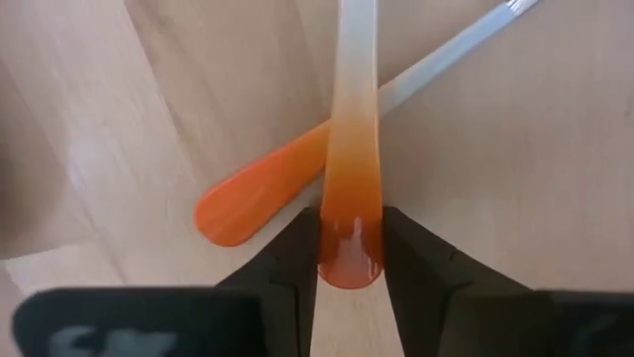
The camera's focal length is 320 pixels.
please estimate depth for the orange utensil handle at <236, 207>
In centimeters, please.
10 cm.
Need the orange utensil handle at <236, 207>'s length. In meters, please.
0.05 m.
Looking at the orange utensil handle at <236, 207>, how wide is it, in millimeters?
16 mm.
